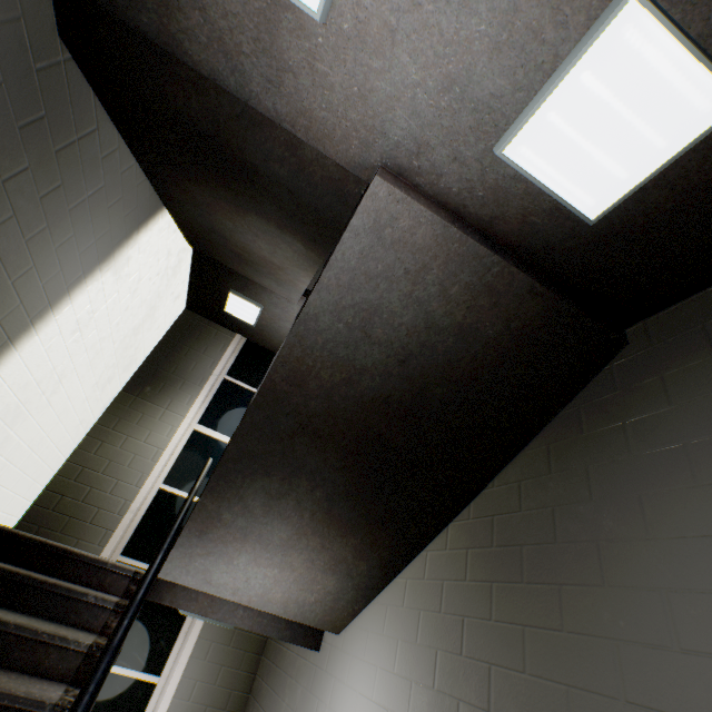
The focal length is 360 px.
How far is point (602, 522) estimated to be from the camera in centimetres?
151

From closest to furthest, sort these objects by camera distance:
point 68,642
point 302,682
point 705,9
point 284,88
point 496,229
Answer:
point 705,9 → point 284,88 → point 496,229 → point 68,642 → point 302,682

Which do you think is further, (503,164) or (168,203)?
(168,203)

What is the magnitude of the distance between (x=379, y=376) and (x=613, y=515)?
3.83ft

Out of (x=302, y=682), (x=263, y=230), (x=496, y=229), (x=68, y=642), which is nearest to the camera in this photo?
(x=496, y=229)

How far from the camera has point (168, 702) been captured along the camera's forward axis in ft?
11.8

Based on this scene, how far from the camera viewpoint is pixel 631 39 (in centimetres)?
103

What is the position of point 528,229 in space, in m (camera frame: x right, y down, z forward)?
(0.77, -0.56, 1.58)

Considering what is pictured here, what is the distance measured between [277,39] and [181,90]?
2.10 ft

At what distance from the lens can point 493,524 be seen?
2021 millimetres

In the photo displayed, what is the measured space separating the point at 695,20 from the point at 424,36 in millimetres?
761

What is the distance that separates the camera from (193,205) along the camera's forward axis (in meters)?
2.94

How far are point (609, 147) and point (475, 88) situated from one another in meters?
0.51

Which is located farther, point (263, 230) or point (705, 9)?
point (263, 230)

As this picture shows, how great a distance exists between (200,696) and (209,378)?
3656mm

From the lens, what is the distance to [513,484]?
2.03 metres

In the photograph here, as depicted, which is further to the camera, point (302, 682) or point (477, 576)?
point (302, 682)

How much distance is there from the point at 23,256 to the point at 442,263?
233cm

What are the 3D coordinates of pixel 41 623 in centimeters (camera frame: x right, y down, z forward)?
(-175, 149, 198)

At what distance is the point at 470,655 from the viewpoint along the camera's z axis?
177 centimetres

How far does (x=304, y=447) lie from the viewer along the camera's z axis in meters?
2.08

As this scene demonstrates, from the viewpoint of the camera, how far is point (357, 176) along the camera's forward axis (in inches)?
68.7

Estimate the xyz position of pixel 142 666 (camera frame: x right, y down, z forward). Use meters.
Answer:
(-2.27, 3.31, 3.79)
